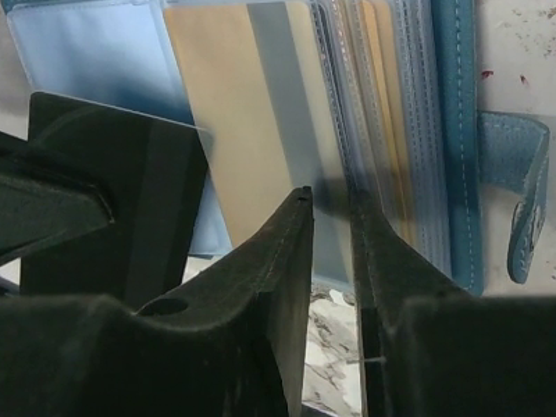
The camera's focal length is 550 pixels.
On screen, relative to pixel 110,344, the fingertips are higher.
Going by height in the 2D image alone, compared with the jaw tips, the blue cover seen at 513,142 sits higher.
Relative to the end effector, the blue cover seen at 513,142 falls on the right.
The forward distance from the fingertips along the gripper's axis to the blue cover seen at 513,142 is 5 mm.
